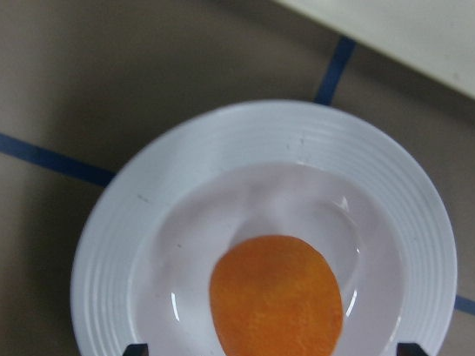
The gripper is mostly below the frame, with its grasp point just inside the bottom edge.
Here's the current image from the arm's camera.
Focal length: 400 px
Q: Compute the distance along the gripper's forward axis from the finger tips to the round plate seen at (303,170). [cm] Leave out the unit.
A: 7.2
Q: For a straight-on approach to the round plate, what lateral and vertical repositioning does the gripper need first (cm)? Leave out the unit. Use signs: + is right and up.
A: [2.4, 7.3]
